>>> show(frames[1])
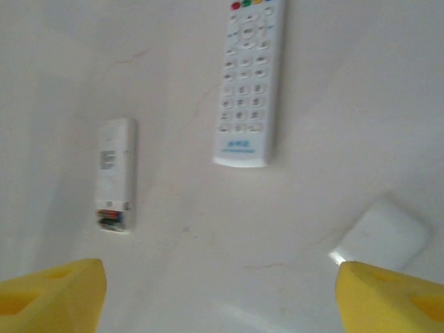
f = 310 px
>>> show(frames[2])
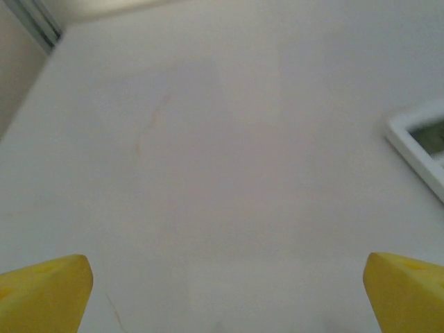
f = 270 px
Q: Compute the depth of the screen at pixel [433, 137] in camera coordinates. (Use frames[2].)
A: The depth of the screen at pixel [433, 137] is 20.0 centimeters.
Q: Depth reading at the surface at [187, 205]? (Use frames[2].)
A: The range from the camera to the surface at [187, 205] is 21.7 centimeters.
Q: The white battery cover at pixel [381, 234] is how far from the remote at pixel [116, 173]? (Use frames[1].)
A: distance from the remote at pixel [116, 173] to the white battery cover at pixel [381, 234] is roughly 25.8 centimeters
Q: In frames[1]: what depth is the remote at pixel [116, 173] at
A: Relative to the camera, the remote at pixel [116, 173] sits at a depth of 33.1 centimeters.
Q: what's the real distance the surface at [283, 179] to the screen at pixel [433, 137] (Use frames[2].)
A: The real-world distance between the surface at [283, 179] and the screen at pixel [433, 137] is approximately 11.4 centimeters.
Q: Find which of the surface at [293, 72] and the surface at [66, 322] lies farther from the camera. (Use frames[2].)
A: In terms of distance to the camera, between the surface at [293, 72] and the surface at [66, 322] the larger belongs to the surface at [293, 72].
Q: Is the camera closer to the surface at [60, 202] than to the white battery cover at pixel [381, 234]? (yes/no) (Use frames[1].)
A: No
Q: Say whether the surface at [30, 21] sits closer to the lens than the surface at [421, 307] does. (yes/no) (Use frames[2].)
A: No
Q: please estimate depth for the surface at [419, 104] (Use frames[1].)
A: The camera depth at the surface at [419, 104] is 19.8 centimeters.
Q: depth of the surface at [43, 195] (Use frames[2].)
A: The surface at [43, 195] appears at a camera distance of 25.6 centimeters.
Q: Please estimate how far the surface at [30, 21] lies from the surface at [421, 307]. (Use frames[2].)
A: The segment joining the surface at [30, 21] and the surface at [421, 307] has a length of 58.7 centimeters.
